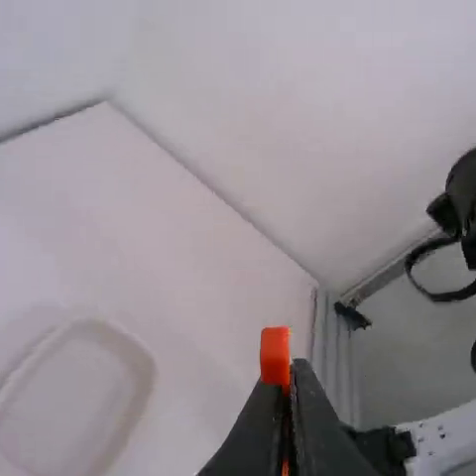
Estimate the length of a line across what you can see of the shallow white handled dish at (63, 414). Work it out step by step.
Actual size ≈ 15.1 cm
Edges: (11, 374), (125, 442)
Apparent size = √((125 − 11)² + (442 − 374)²) = 133 px
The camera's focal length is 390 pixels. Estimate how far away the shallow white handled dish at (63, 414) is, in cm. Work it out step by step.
Depth = focal length × actual size / apparent size = 390 × 15.1 / 133 = 44.3 cm
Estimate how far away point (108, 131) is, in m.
0.819
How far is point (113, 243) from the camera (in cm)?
64.0
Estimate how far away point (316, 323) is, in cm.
89.2
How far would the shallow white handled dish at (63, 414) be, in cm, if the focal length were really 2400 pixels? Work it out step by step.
Depth = focal length × actual size / apparent size = 2400 × 15.1 / 133 = 272.5 cm
